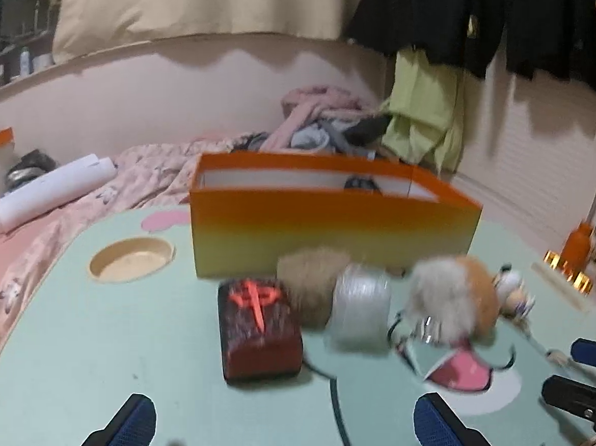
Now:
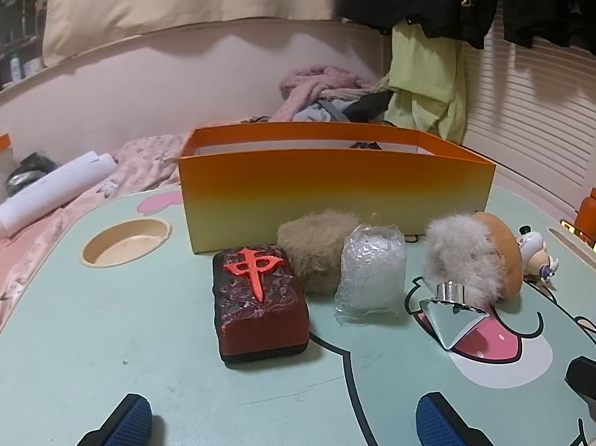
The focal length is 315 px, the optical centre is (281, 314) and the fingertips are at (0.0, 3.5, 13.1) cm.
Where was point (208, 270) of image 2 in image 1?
[212, 297]
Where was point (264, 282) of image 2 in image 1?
[265, 314]
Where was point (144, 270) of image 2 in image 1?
[149, 289]
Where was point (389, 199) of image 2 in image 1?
[380, 236]
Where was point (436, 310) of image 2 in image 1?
[415, 344]
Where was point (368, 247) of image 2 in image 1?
[357, 287]
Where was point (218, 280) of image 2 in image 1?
[223, 309]
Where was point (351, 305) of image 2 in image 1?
[339, 337]
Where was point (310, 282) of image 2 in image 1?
[305, 314]
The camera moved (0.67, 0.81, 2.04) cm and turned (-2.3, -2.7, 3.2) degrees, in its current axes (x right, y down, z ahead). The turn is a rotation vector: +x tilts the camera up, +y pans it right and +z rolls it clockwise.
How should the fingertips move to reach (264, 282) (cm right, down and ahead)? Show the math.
Same point in image 1: (265, 314)
Lens distortion: small
Without the rotation = (265, 314) rotated by (2.3, 2.7, -3.2) degrees = (280, 302)
Shift in y = 302 − 282 = 20 px
Pixels from centre = 302 − 314 = -12 px
Depth = (focal length × move down − pixels from centre × move ahead) / shift = (315 × 0.81 − (-12) × 2.04) / 20 = (255.15 − (-24.48)) / 20 = 279.63 / 20 = 14.0 cm
Right of the camera = (x − centre x) × depth / focal length = (264 − 281) × 14.0 / 315 = -0.8 cm
Down from the camera = (y − centre y) × depth / focal length = (282 − 314) × 14.0 / 315 = -1.4 cm
Offset = (right, down, depth) − fingertips = (-0.8, -1.4, 14.0) − (0.0, 3.5, 13.1) = (-0.8, -4.9, 0.9) cm
Between the fingers? no
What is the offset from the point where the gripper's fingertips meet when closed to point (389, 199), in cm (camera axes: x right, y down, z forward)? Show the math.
Same point in image 1: (380, 236)
Lens distortion: too large to triangulate
Depth by eye ≈ 20.7 cm
Right of the camera ≈ 7.8 cm
Down from the camera ≈ -8.3 cm
Offset = (right, down, depth) − fingertips = (7.8, -8.3, 20.7) − (0.0, 3.5, 13.1) = (7.8, -11.8, 7.6) cm
Between the fingers? no
